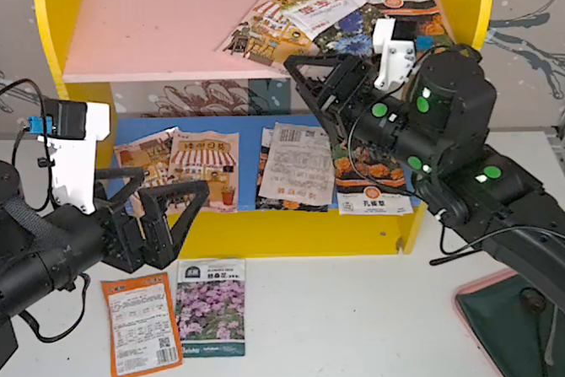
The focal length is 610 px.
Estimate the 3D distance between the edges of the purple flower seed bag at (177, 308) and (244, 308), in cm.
10.8
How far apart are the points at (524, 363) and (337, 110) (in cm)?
55.5
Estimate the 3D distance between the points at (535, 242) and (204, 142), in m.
0.59
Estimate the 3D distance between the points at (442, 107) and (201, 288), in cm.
56.7
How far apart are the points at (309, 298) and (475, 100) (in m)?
0.54
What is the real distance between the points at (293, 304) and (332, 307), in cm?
6.4
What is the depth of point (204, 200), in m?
0.55
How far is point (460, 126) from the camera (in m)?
0.55
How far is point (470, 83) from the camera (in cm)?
54.4
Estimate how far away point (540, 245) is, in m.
0.52
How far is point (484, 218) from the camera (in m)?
0.54
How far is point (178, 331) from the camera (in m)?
0.96
